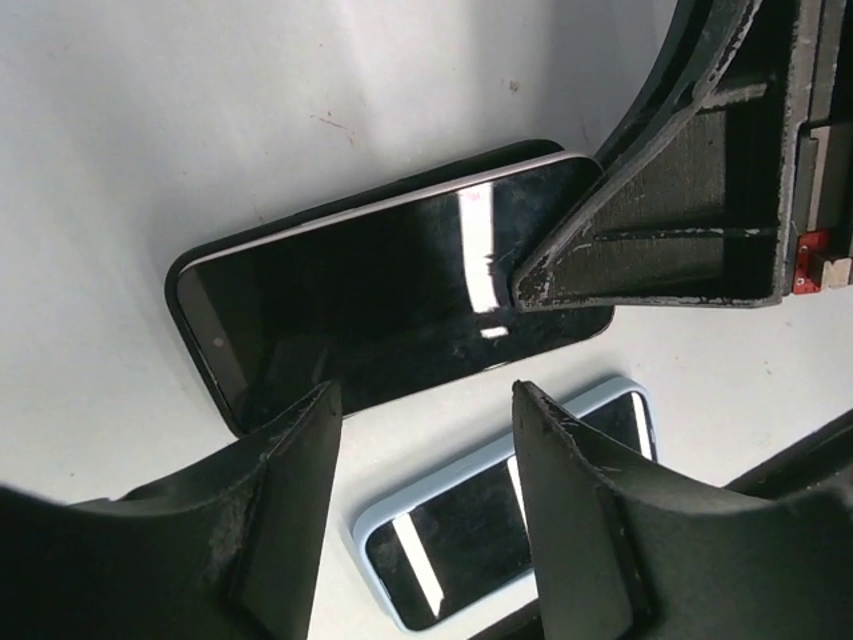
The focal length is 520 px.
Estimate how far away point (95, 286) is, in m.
0.165
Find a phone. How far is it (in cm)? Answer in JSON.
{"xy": [380, 296], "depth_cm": 19.0}
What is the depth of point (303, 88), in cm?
17.0
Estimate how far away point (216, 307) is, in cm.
16.9
